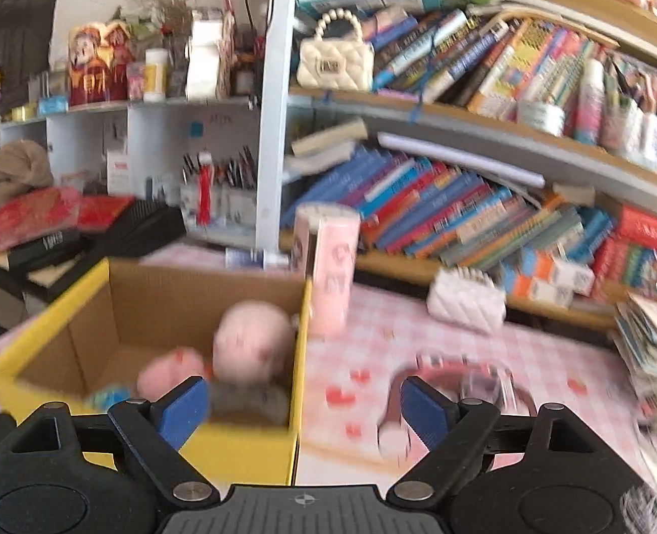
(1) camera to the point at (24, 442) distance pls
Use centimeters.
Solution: 5.6
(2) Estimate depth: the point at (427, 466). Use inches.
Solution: 2.4
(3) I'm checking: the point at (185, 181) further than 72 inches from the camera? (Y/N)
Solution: N
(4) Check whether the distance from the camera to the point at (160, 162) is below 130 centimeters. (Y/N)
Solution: Y
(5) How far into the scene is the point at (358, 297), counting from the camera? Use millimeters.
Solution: 612
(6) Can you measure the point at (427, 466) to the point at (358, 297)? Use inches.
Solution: 21.7
